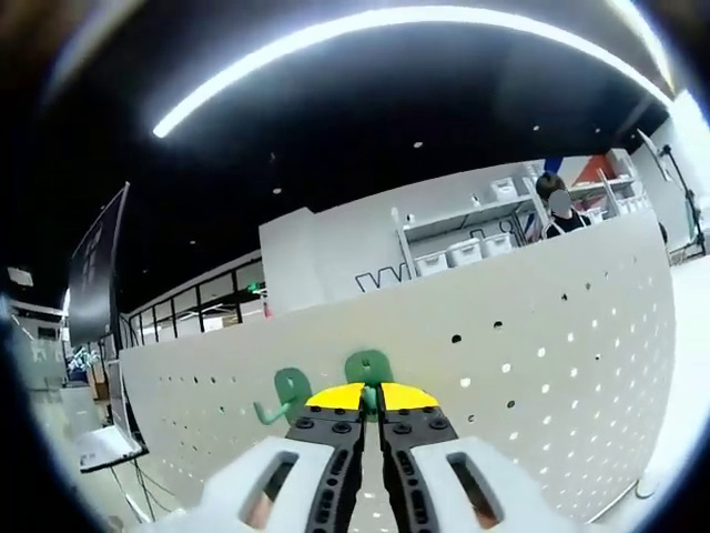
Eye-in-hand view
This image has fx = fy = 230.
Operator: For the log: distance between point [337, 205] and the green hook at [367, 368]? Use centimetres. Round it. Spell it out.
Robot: two hundred ninety-eight centimetres
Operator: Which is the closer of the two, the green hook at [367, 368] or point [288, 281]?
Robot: the green hook at [367, 368]
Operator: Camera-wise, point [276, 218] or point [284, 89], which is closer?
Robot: point [284, 89]
